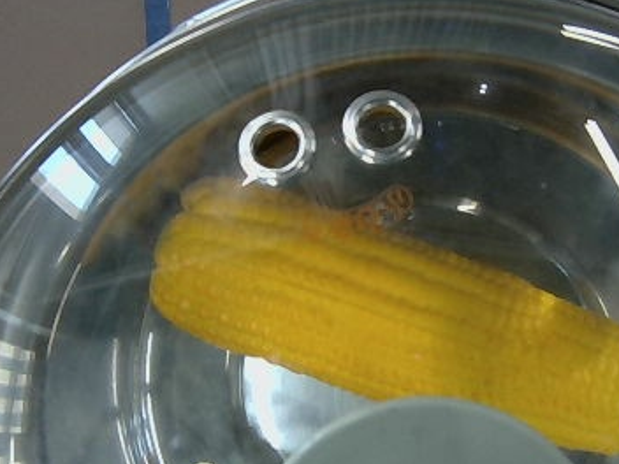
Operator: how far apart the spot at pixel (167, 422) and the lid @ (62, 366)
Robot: 56 mm
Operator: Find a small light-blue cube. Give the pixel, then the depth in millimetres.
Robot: The camera can't see the small light-blue cube from here.
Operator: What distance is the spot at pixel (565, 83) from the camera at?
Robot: 193 mm
